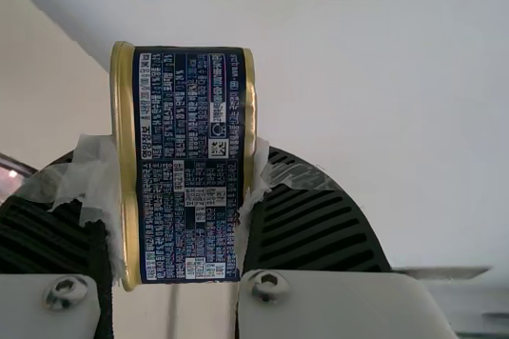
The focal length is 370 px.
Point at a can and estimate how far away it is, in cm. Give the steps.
Location: (183, 102)
Edges: (181, 47), (191, 281)
Size in pixels = √((191 - 181)² + (281 - 47)²) = 234 px
Physical size ≈ 7.7 cm
Depth = focal length · physical size / size in pixels = 370 · 7.7 / 234 = 12.2 cm
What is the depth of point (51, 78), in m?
0.49
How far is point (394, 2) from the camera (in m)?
0.49
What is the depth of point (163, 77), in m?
0.11
